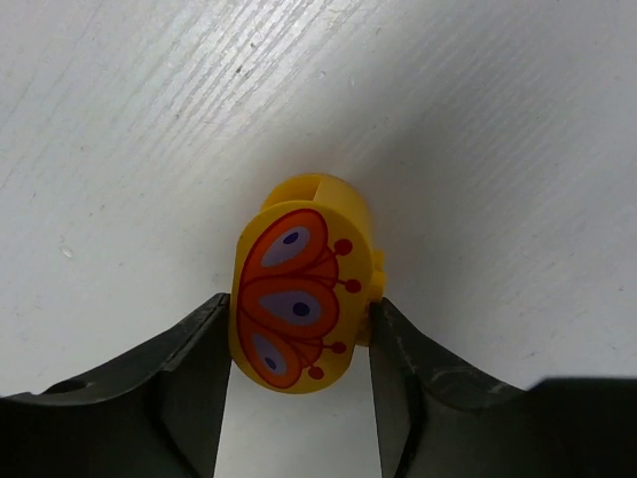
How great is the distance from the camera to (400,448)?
0.085 meters

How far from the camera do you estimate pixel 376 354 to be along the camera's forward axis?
0.393 feet

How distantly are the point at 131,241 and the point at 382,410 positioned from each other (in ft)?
0.341

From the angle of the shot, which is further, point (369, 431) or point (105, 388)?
point (369, 431)

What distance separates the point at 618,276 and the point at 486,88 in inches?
3.24

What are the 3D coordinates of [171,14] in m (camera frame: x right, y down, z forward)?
(-0.043, -0.065, 0.132)

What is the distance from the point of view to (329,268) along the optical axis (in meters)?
0.124

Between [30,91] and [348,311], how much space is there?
12.0cm

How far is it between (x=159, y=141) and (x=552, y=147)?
0.125 metres

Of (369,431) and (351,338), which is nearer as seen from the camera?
(351,338)

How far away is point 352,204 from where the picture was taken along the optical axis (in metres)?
0.134

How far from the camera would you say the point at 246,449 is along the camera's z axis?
0.192 meters

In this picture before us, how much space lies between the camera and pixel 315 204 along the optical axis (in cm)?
11.9

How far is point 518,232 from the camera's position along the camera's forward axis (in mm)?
151

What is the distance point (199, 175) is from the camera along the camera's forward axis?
0.149 meters

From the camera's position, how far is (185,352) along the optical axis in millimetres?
94

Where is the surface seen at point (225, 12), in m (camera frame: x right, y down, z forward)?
(-0.027, -0.065, 0.131)

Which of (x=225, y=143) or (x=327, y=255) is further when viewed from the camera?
(x=225, y=143)

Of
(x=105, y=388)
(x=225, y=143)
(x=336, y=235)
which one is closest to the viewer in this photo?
(x=105, y=388)

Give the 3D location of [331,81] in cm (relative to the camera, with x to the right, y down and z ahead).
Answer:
(0.4, -4.7, 13.7)

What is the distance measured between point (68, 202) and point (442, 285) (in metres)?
0.134

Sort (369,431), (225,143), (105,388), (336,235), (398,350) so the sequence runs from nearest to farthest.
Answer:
(105,388) → (398,350) → (336,235) → (225,143) → (369,431)

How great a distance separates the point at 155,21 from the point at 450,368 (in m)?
0.124
